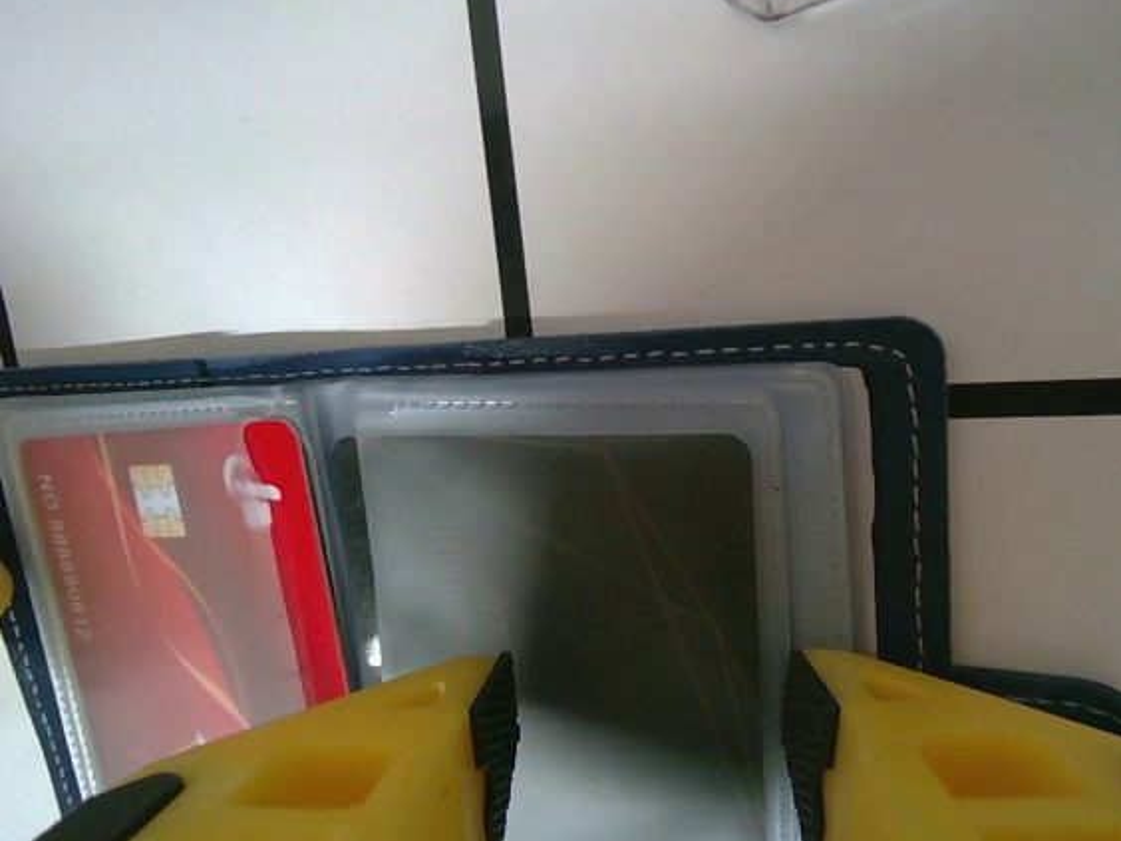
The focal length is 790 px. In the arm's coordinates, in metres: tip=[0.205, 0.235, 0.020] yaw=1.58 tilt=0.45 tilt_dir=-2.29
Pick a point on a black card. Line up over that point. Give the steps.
Black card: at (577, 555)
Spot straight below the gripper: (675, 658)
Error right in the image ≈ -0.013 m
Error up in the image ≈ 0.013 m
Image right, in the arm's axes = (cos(yaw), sin(yaw)) = (cos(1.58), sin(1.58)) = (-0.009, 1.000)
Image up, in the arm's axes = (-sin(yaw), cos(yaw)) = (-1.000, -0.009)
Move = error right · image right + error up · image up = -0.013 · (-0.009, 1.000) + 0.013 · (-1.000, -0.009) = (-0.013, -0.013) m
Target = tip + move = (0.205, 0.235) + (-0.013, -0.013) = (0.192, 0.222) m
Length of the move = √((-0.013)² + (-0.013)²) = 0.018 m
Already lined up (within 0.02 m)? 0.018 < 0.02, so yes
